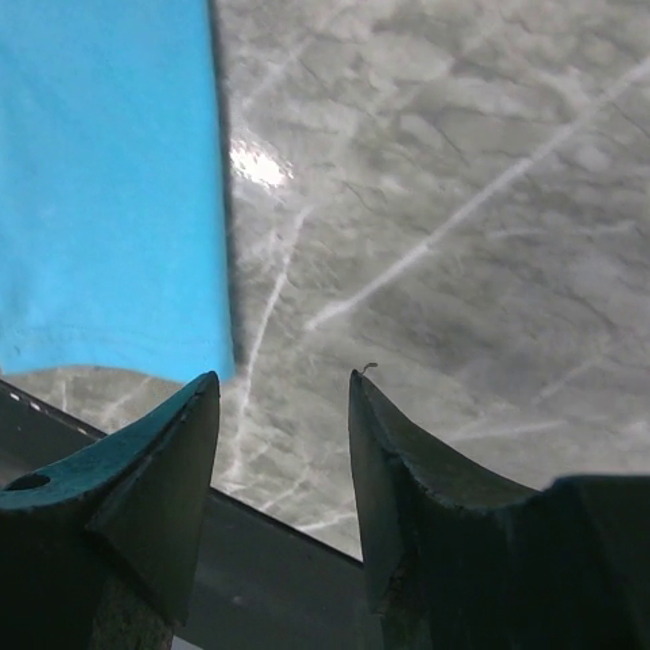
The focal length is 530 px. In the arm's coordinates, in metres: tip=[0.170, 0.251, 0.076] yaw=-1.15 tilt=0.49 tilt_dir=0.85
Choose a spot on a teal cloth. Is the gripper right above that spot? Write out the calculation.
Teal cloth: at (41, 179)
Spot straight below the gripper: (325, 300)
Error right in the image ≈ -0.115 m
Error up in the image ≈ 0.043 m
Image right, in the arm's axes = (cos(yaw), sin(yaw)) = (cos(-1.15), sin(-1.15)) = (0.408, -0.913)
Image up, in the arm's axes = (-sin(yaw), cos(yaw)) = (0.913, 0.408)
Move = error right × image right + error up × image up = -0.115 × (0.408, -0.913) + 0.043 × (0.913, 0.408) = (-0.008, 0.123) m
Goal = tip + move = (0.170, 0.251) + (-0.008, 0.123) = (0.162, 0.374) m
Length of the move = √((-0.008)² + 0.123²) = 0.123 m
Lined up (within 0.02 m)? 0.123 ≥ 0.02, so no
